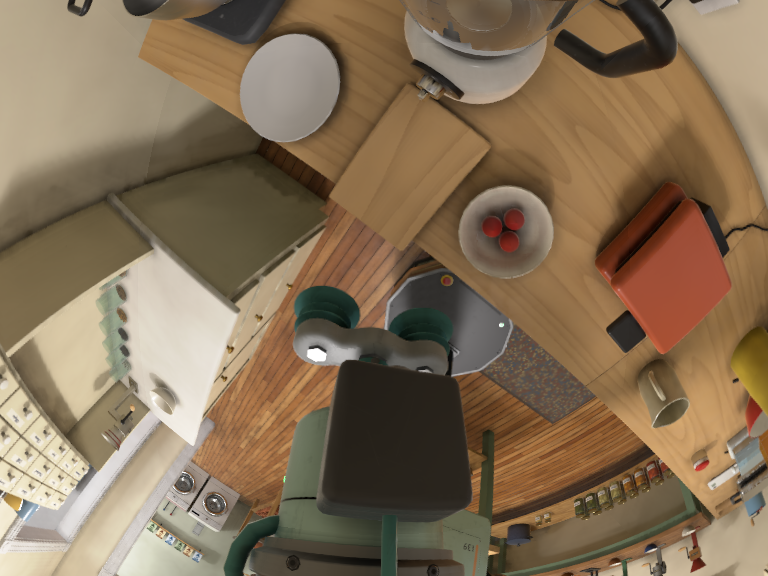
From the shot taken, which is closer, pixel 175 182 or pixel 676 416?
pixel 676 416

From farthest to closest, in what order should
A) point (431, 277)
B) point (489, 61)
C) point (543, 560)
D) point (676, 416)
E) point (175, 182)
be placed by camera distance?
point (543, 560) → point (431, 277) → point (175, 182) → point (676, 416) → point (489, 61)

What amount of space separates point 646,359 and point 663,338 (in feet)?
0.587

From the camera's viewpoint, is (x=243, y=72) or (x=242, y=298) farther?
(x=242, y=298)

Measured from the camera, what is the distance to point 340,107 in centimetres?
41.8

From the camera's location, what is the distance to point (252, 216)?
3.395ft

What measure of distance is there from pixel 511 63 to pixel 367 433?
321 mm

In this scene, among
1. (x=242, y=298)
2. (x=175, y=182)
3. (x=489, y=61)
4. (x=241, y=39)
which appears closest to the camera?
(x=489, y=61)

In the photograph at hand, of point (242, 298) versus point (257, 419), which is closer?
point (242, 298)

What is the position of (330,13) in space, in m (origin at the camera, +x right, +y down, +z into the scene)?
(-0.081, -0.416, 0.342)

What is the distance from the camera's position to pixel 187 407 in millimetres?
1087

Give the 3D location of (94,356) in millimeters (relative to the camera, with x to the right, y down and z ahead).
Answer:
(-1286, 304, 949)

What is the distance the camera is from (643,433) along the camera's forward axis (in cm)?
58.1

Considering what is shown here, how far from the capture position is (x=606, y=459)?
188.1 centimetres

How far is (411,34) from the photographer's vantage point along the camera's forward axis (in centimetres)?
25.0

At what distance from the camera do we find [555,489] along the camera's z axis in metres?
2.202

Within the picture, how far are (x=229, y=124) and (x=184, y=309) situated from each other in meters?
0.760

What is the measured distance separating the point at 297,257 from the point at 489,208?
91.5 centimetres

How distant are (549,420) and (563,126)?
2.001 m

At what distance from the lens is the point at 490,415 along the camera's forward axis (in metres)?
1.865

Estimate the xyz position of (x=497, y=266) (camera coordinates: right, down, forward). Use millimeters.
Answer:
(174, -33, 458)

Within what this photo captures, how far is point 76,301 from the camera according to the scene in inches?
18.15

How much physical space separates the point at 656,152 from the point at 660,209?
0.306ft
